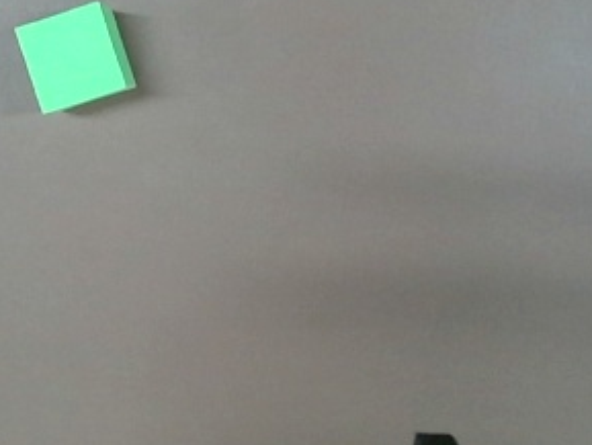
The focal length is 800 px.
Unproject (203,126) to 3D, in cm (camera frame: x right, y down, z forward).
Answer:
(-7.0, -7.3, 59.1)

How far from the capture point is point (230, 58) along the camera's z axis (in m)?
0.58

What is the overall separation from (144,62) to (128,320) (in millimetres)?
198

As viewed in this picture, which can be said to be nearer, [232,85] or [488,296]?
[232,85]

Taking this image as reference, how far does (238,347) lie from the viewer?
0.62 metres

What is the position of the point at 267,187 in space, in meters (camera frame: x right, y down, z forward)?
(-0.023, -0.027, 0.603)

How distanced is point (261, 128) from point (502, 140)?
0.604 feet

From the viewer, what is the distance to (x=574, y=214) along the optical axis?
0.63 meters

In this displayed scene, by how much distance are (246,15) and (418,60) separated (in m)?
0.13

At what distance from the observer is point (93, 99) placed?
0.52 m

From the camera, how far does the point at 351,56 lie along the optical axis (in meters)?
0.59

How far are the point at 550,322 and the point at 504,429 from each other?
0.09 metres

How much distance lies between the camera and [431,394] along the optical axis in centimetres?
64.3

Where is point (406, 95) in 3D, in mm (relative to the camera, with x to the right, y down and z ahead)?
(82, -96, 602)

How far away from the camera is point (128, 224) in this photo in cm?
59.8

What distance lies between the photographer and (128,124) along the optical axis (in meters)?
0.58

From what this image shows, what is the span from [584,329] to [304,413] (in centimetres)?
23.0

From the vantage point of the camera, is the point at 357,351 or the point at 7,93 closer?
the point at 7,93

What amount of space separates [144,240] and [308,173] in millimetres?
135

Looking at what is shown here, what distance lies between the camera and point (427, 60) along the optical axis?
59.9cm

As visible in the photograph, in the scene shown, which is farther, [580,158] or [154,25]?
[580,158]
